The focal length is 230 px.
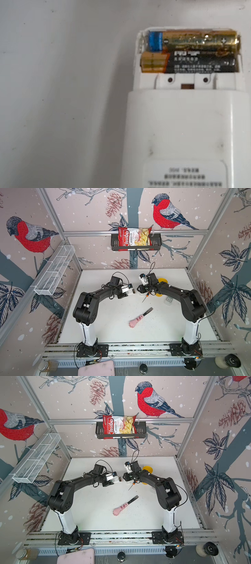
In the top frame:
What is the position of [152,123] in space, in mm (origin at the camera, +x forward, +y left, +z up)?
(94, -11, -11)

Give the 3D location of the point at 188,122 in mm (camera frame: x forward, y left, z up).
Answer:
(89, -25, -10)

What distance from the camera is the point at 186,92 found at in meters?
0.092

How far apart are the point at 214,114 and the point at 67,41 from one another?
155 millimetres

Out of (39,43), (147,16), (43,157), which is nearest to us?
(147,16)

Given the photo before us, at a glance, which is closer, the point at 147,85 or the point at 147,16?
the point at 147,85

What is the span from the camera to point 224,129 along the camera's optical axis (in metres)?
0.084

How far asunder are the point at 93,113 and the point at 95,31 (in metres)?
0.062

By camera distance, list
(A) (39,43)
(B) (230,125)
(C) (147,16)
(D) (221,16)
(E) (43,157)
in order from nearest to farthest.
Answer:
(B) (230,125) → (D) (221,16) → (C) (147,16) → (E) (43,157) → (A) (39,43)

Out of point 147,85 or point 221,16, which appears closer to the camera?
point 147,85

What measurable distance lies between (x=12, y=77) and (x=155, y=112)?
0.173 metres

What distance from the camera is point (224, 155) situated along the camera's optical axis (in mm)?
82

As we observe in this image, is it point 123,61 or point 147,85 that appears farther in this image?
point 123,61

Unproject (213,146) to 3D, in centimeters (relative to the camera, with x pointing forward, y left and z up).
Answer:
(8.4, -3.4, -1.9)

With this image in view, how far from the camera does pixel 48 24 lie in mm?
222

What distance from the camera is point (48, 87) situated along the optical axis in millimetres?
210

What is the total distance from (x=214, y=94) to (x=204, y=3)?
0.311 feet

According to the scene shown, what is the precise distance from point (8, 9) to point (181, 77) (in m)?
0.209

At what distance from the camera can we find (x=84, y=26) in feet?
0.667

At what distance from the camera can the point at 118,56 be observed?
0.602ft

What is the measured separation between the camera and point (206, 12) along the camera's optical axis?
0.155 meters

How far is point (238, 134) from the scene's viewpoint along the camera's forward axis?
8.3 centimetres

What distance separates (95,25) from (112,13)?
0.016 m
